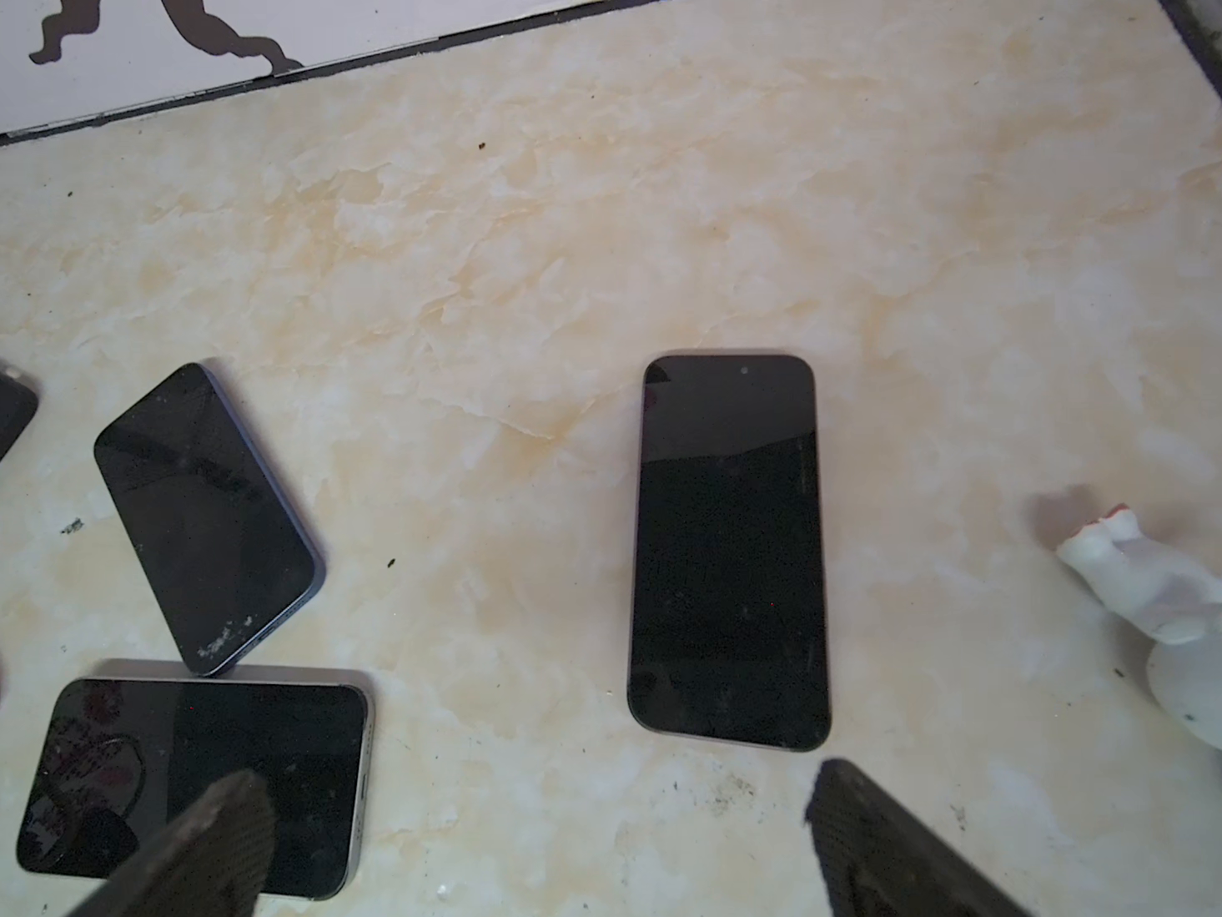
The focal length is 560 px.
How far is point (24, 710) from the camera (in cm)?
26.2
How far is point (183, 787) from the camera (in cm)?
22.8
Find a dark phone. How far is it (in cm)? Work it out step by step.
Location: (728, 551)
Edge pixels: (729, 354), (729, 741)
Span in the image = 741 - 354 = 387 px
Real span: about 14.6 cm
Distance from the camera = focal length * real span / span in the image = 560 * 14.6 / 387 = 21.1 cm
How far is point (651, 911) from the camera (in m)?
0.191
